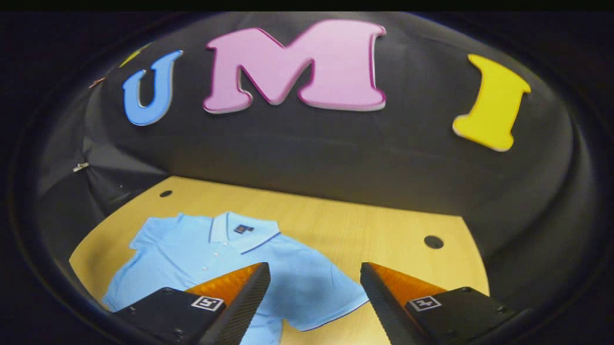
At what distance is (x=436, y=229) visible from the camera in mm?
442

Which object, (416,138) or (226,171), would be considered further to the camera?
(226,171)

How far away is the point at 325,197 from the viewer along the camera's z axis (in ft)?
1.885

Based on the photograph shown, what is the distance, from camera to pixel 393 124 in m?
0.371

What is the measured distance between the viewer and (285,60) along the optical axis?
0.323 m

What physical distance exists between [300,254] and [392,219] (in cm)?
30.5

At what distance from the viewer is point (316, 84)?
350 millimetres

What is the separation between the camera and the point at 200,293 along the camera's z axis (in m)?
0.073

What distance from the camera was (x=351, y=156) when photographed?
452 millimetres

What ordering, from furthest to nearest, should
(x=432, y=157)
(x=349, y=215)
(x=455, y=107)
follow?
(x=349, y=215) > (x=432, y=157) > (x=455, y=107)

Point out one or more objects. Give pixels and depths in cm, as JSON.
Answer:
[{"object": "light blue polo shirt", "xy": [197, 255], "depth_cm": 33.3}, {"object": "wooden table", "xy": [385, 223], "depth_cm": 47.9}]

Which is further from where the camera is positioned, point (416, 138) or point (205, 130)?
point (205, 130)

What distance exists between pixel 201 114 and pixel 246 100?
0.154 meters

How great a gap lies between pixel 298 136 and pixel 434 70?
0.363m

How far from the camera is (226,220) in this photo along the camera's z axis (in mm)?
449

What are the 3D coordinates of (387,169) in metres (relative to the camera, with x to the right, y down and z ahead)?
(0.205, -0.013, 0.451)

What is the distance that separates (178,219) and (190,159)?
0.817ft

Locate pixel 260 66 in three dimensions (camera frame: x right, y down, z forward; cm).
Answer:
(-10.0, -26.3, 33.5)
